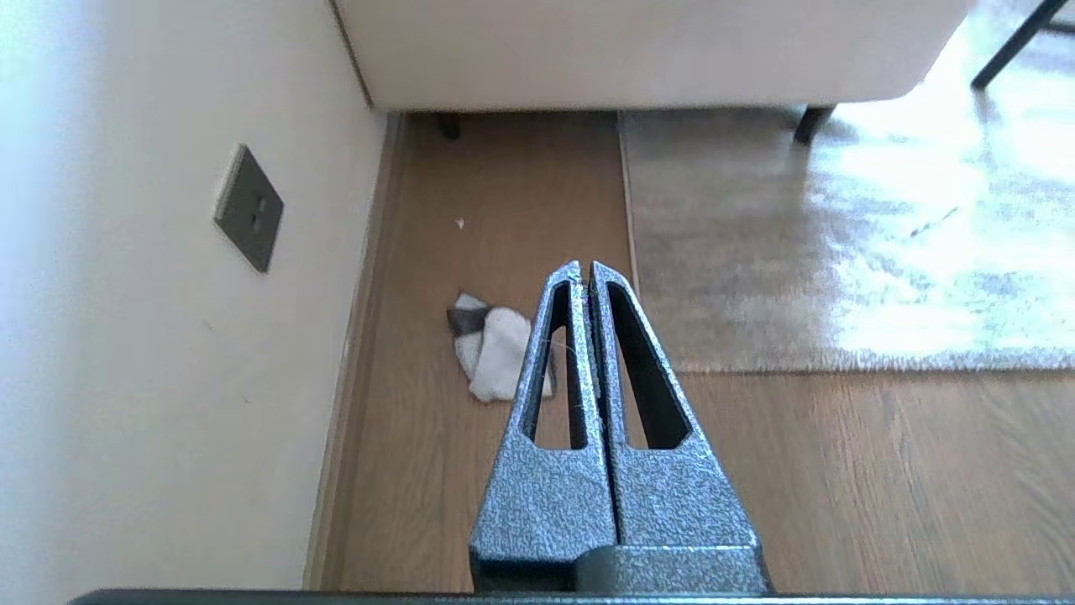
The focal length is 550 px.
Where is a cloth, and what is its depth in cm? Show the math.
Pixel: (495, 353)
Opposite edges: (470, 390), (494, 306)
Span in pixels = sqrt((494 - 470)^2 + (390 - 306)^2) = 87 px
True span ≈ 12.4 cm
Depth = focal length * true span / span in pixels = 550 * 12.4 / 87 = 78.4 cm
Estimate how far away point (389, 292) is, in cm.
86.0
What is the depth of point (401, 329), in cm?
82.9
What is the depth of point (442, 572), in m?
0.675
